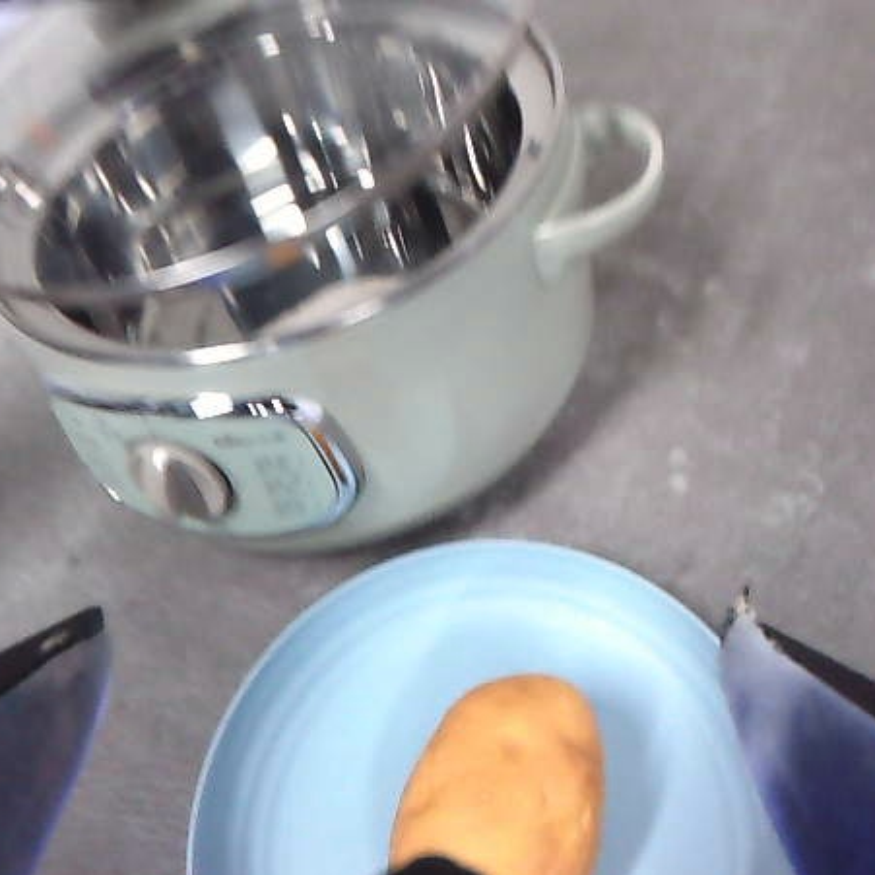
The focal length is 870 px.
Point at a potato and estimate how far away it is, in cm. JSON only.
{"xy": [505, 790], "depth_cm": 25.5}
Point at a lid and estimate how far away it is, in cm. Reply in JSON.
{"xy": [96, 63], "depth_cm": 39.0}
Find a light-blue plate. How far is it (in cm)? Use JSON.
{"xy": [328, 726], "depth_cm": 33.6}
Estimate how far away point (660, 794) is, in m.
0.299
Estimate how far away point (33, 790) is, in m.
0.107
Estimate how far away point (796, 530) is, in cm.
35.1
